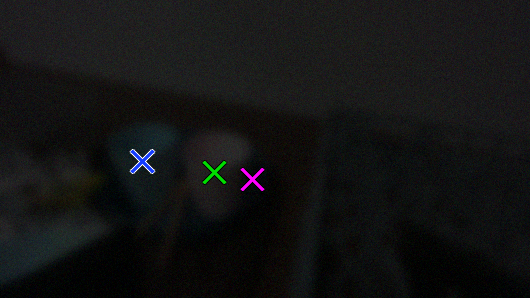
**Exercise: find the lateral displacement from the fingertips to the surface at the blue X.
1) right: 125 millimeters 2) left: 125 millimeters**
2) left: 125 millimeters

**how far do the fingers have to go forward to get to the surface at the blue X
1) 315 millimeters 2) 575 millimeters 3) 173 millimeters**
3) 173 millimeters

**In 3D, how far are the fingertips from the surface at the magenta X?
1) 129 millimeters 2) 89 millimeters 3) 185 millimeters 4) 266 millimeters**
4) 266 millimeters

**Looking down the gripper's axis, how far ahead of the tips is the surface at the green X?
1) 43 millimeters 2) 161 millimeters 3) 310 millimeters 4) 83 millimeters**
2) 161 millimeters

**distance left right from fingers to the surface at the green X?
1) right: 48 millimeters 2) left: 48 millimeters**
2) left: 48 millimeters

